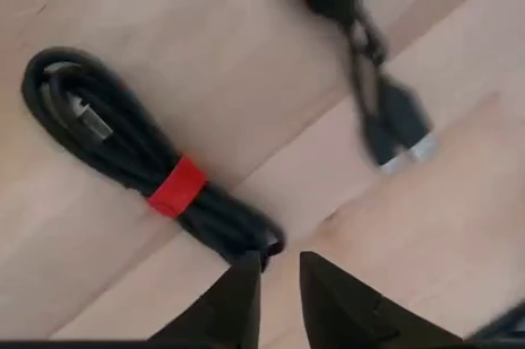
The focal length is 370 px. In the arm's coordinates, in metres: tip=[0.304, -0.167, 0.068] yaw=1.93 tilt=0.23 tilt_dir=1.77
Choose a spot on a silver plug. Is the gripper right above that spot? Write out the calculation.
Silver plug: pixel (394, 124)
Spot straight below the gripper: (232, 184)
Offset right in the picture ≈ 0.077 m
Offset up in the picture ≈ 0.029 m
Picture right, in the arm's axes = (cos(yaw), sin(yaw)) = (cos(1.93), sin(1.93)) = (-0.352, 0.936)
Picture up, in the arm's axes = (-sin(yaw), cos(yaw)) = (-0.936, -0.352)
Move = offset right × picture right + offset up × picture up = 0.077 × (-0.352, 0.936) + 0.029 × (-0.936, -0.352) = (-0.054, 0.062) m
Goal = tip + move = (0.304, -0.167) + (-0.054, 0.062) = (0.250, -0.105) m
Distance to move = √((-0.054)² + 0.062²) = 0.082 m
Lined up (within 0.02 m)? 0.082 ≥ 0.02, so no
